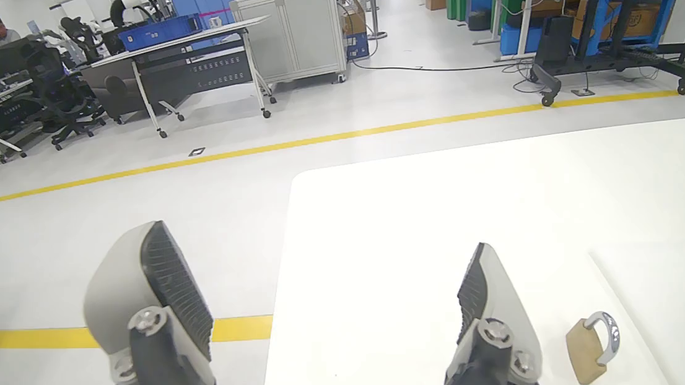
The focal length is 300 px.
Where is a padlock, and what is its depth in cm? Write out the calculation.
Position in the image: (594, 348)
Edges: (585, 318), (603, 372)
Size in pixels = √((603 - 585)² + (372 - 318)²) = 57 px
Physical size ≈ 4.2 cm
Distance = focal length × physical size / size in pixels = 300 × 4.2 / 57 = 22.1 cm
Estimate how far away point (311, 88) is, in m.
2.940
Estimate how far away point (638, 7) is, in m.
2.004
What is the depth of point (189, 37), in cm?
221.3
